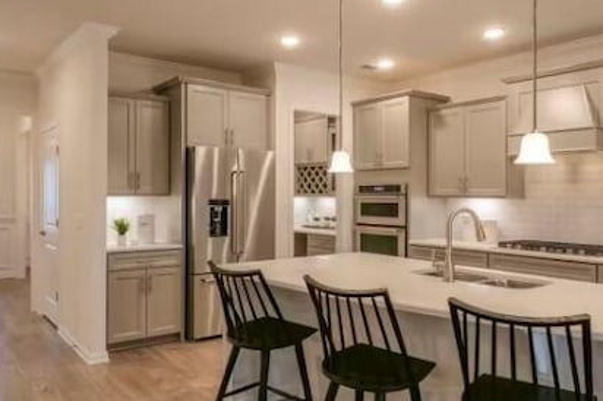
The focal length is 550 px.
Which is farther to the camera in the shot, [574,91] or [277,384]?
[574,91]

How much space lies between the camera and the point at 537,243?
185 inches

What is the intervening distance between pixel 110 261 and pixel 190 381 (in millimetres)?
1316

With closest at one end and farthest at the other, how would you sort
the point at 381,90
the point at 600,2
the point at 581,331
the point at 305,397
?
the point at 581,331
the point at 305,397
the point at 600,2
the point at 381,90

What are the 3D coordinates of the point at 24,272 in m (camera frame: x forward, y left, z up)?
(8.74, 4.49, -1.18)

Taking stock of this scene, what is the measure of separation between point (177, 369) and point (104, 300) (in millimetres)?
844

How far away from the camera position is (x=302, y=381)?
10.1 feet

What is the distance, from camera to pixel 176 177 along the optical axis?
512 cm

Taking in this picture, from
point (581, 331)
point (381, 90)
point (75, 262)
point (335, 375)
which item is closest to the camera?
point (581, 331)

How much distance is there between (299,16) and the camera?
4190mm

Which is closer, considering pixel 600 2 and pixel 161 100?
pixel 600 2

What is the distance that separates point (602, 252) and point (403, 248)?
5.89 ft

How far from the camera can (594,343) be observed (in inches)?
80.8

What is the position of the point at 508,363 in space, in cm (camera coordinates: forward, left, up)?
(232, -89, -70)

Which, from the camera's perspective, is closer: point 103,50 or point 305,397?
point 305,397

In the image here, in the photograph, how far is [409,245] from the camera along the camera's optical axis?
5414mm

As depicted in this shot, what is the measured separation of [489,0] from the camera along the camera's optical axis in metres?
3.86

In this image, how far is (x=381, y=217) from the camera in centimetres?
571

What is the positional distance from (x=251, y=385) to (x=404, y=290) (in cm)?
124

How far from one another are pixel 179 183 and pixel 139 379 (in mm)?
1835

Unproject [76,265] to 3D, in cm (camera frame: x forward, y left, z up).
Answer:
(466, 194, -56)

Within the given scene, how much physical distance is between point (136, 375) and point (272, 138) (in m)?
2.66

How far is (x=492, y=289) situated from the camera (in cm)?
261
